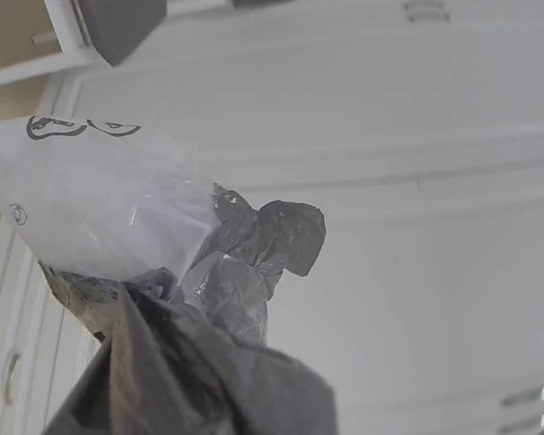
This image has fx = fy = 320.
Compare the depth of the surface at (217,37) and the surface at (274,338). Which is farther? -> surface at (217,37)
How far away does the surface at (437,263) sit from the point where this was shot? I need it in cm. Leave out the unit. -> 52.4
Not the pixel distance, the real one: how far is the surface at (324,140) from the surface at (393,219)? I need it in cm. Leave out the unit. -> 18.3
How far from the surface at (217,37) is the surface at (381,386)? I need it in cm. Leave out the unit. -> 76.6
